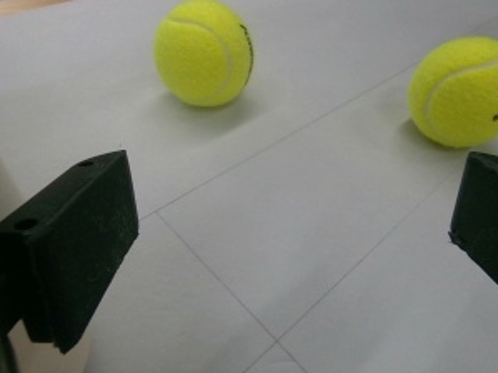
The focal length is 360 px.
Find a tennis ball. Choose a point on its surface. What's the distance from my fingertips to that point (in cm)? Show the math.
Where the fingertips would meet: at (287, 184), depth ≈ 10.8 cm
Tennis ball: at (468, 80), depth ≈ 20.2 cm
Ahead = object depth - fingertip depth = 20.2 - 10.8 = 9.4 cm
Right of the fingertips ≈ 10.6 cm
Down from the fingertips ≈ -6.2 cm
Total distance = √(ahead² + right² + down²) = √(9.4² + 10.6² + (-6.2)²) = 15.5 cm
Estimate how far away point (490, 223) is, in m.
0.083
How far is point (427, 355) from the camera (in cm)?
14.7
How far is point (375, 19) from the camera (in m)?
0.387
